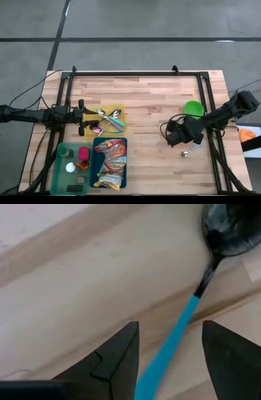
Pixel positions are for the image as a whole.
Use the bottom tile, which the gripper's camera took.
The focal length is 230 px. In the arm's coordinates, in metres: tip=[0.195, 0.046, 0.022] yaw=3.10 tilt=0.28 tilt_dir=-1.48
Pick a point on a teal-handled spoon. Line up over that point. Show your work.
Teal-handled spoon: at (221, 252)
Going straight down, the gripper lands at: (171, 317)
Offset right in the picture ≈ 0.031 m
Offset up in the picture ≈ 0.043 m
Picture right, in the arm's axes = (cos(yaw), sin(yaw)) = (cos(3.10), sin(3.10)) = (-0.999, 0.042)
Picture up, in the arm's axes = (-sin(yaw), cos(yaw)) = (-0.042, -0.999)
Move = offset right · picture right + offset up · picture up = 0.031 · (-0.999, 0.042) + 0.043 · (-0.042, -0.999) = (-0.033, -0.042) m
Goal = tip + move = (0.195, 0.046) + (-0.033, -0.042) = (0.162, 0.004) m
Length of the move = √((-0.033)² + (-0.042)²) = 0.053 m
Lined up before the move (within 0.02 m)? 0.053 ≥ 0.02, so no
